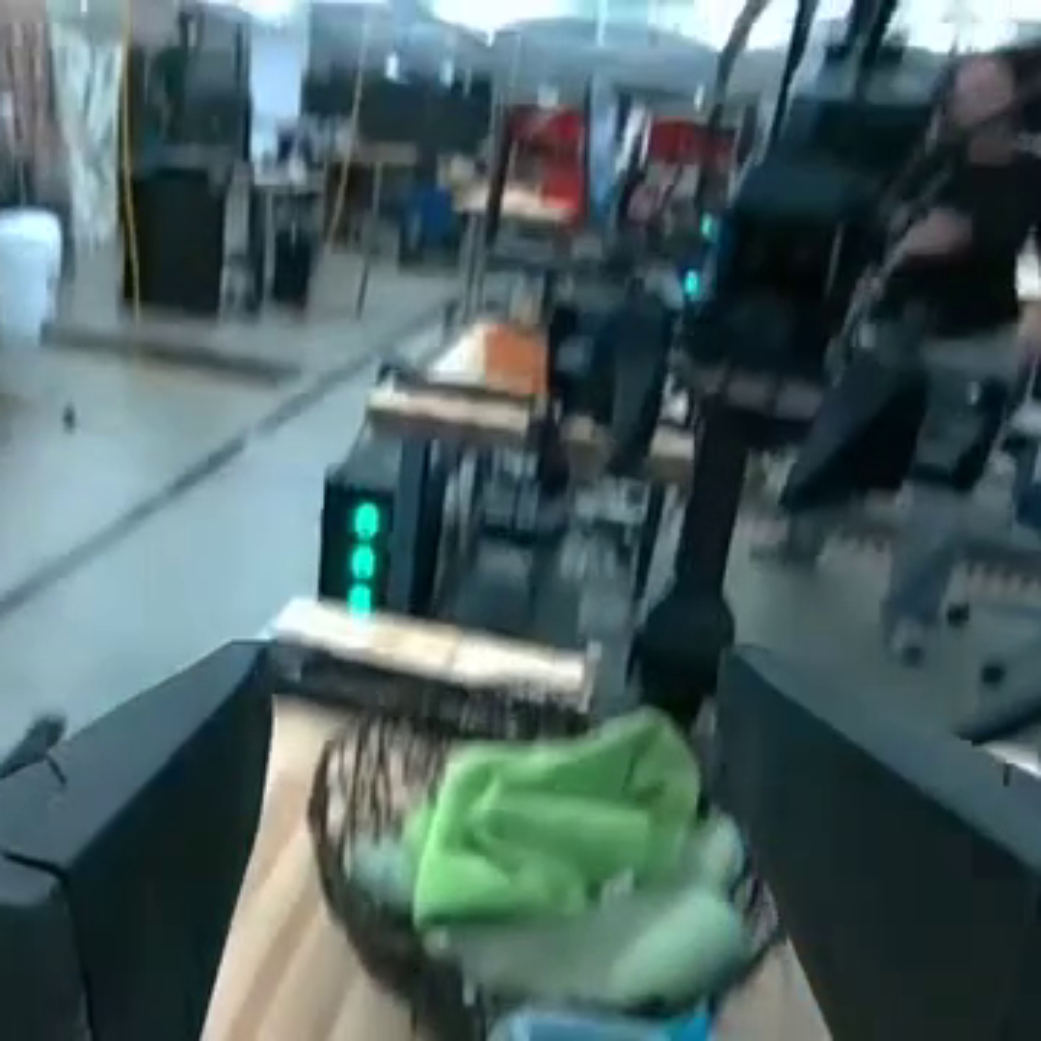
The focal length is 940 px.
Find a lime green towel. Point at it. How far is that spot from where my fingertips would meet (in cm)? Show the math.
Where the fingertips would meet: at (509, 692), depth ~ 11.0 cm
Lime green towel: at (553, 822), depth ~ 56.3 cm
Forward = object depth - fingertip depth = 56.3 - 11.0 = 45.3 cm
Right of the fingertips ~ 6.9 cm
Down from the fingertips ~ 15.8 cm
Straight-line distance = sqrt(forward**2 + right**2 + down**2) = sqrt(45.3**2 + 6.9**2 + 15.8**2) = 48.5 cm
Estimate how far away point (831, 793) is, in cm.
8.3
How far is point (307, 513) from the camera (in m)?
3.566
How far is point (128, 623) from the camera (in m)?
2.709
